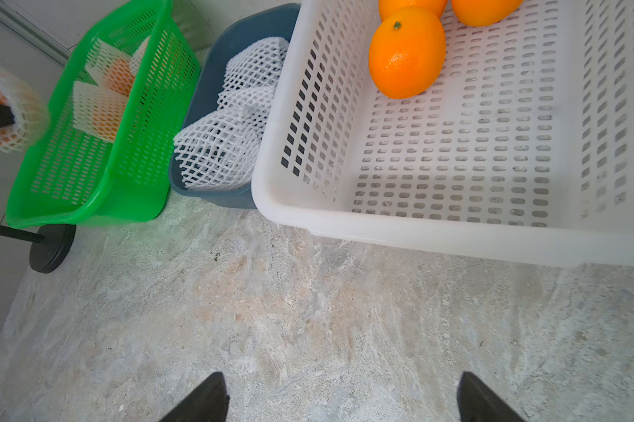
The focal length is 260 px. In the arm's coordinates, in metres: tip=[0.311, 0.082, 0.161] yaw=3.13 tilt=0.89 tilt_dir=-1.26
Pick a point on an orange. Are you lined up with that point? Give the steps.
Orange: at (406, 56)
Where the gripper would land, going straight down: (402, 360)
Offset right in the image ≈ 0.036 m
Offset up in the image ≈ 0.250 m
Image right, in the arm's axes = (cos(yaw), sin(yaw)) = (cos(3.13), sin(3.13)) = (-1.000, 0.012)
Image up, in the arm's axes = (-sin(yaw), cos(yaw)) = (-0.012, -1.000)
Move = offset right × image right + offset up × image up = 0.036 × (-1.000, 0.012) + 0.250 × (-0.012, -1.000) = (-0.039, -0.250) m
Goal = tip + move = (0.311, 0.082) + (-0.039, -0.250) = (0.272, -0.168) m
Length of the move = √((-0.039)² + (-0.250)²) = 0.253 m
Lined up (within 0.02 m)? 0.253 ≥ 0.02, so no
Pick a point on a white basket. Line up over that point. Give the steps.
White basket: at (556, 135)
Where the gripper would land, going straight down: (402, 360)
Offset right in the image ≈ 0.149 m
Offset up in the image ≈ 0.171 m
Image right, in the arm's axes = (cos(yaw), sin(yaw)) = (cos(3.13), sin(3.13)) = (-1.000, 0.012)
Image up, in the arm's axes = (-sin(yaw), cos(yaw)) = (-0.012, -1.000)
Move = offset right × image right + offset up × image up = 0.149 × (-1.000, 0.012) + 0.171 × (-0.012, -1.000) = (-0.151, -0.169) m
Goal = tip + move = (0.311, 0.082) + (-0.151, -0.169) = (0.160, -0.087) m
Length of the move = √((-0.151)² + (-0.169)²) = 0.227 m
Already lined up (within 0.02 m)? 0.227 ≥ 0.02, so no
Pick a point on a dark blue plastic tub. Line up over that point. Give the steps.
Dark blue plastic tub: at (272, 23)
Where the gripper would land, going straight down: (402, 360)
Offset right in the image ≈ -0.127 m
Offset up in the image ≈ 0.387 m
Image right, in the arm's axes = (cos(yaw), sin(yaw)) = (cos(3.13), sin(3.13)) = (-1.000, 0.012)
Image up, in the arm's axes = (-sin(yaw), cos(yaw)) = (-0.012, -1.000)
Move = offset right × image right + offset up × image up = -0.127 × (-1.000, 0.012) + 0.387 × (-0.012, -1.000) = (0.122, -0.389) m
Goal = tip + move = (0.311, 0.082) + (0.122, -0.389) = (0.433, -0.307) m
Length of the move = √(0.122² + (-0.389)²) = 0.408 m
Already lined up (within 0.02 m)? 0.408 ≥ 0.02, so no
